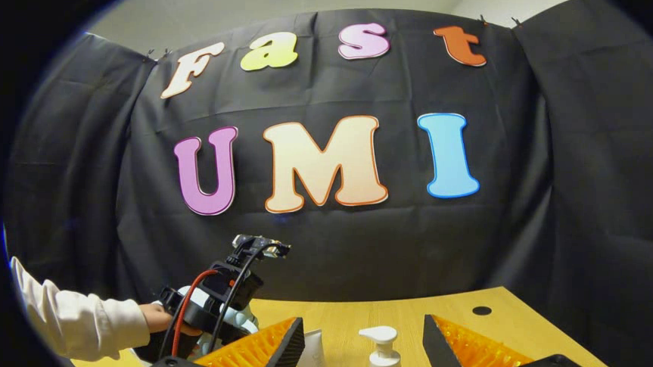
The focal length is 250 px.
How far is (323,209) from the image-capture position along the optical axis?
0.70m

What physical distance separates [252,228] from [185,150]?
44.2 centimetres

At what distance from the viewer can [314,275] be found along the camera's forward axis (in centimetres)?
70.0

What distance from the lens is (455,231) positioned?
0.62m

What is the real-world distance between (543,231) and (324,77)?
3.419 feet

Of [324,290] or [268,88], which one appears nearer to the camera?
[324,290]

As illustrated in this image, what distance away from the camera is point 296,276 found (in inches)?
28.03

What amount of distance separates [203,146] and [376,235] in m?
0.70

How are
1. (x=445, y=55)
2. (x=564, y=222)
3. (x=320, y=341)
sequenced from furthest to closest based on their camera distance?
1. (x=445, y=55)
2. (x=564, y=222)
3. (x=320, y=341)

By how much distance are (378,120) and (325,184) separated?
29.7 cm

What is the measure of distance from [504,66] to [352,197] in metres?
0.97

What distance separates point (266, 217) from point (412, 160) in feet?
1.60

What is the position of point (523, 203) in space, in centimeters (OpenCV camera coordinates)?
(65.8, 5.0, 61.8)

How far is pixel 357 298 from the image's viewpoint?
67.1cm

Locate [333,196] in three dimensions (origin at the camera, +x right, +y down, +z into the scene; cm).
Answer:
(2.0, 4.2, 70.5)

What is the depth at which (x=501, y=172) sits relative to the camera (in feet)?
2.12

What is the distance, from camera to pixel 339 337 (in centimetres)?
47.4

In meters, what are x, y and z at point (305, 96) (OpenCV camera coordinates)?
(-0.086, -0.363, 0.837)

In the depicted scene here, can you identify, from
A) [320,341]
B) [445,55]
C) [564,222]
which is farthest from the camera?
[445,55]

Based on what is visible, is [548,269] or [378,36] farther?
[378,36]

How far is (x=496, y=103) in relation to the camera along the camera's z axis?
2.355ft

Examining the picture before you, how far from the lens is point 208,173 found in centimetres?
77.7

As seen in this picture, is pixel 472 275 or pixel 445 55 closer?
pixel 472 275
